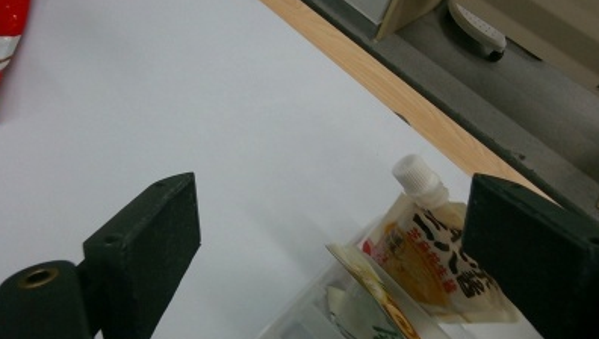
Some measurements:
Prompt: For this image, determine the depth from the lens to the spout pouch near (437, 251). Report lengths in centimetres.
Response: Roughly 21.3 centimetres from the viewpoint.

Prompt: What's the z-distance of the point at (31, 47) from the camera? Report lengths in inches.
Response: Depth: 14.1 inches.

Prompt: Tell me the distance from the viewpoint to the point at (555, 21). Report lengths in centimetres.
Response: About 107.1 centimetres from the camera.

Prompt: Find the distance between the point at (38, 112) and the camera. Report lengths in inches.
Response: The point at (38, 112) sits about 12.5 inches away.

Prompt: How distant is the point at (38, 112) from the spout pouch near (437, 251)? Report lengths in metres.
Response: It's about 0.376 metres.

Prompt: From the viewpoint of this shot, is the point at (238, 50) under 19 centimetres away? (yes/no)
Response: no

